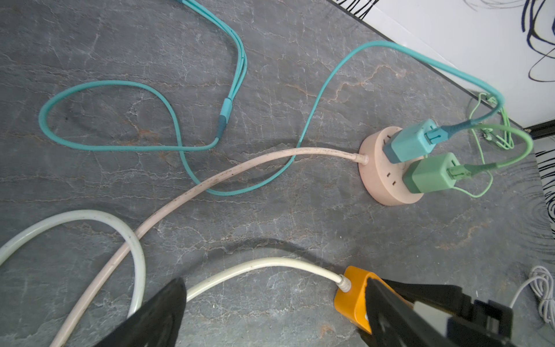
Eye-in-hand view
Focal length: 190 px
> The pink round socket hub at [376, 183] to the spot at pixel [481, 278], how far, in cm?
27.4 cm
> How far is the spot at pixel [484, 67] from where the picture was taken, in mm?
419 mm
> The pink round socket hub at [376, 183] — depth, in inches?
9.8 in
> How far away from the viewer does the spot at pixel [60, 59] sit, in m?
0.165 m
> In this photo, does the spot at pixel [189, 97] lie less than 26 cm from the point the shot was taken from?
Yes
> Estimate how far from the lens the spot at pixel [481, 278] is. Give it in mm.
325 mm
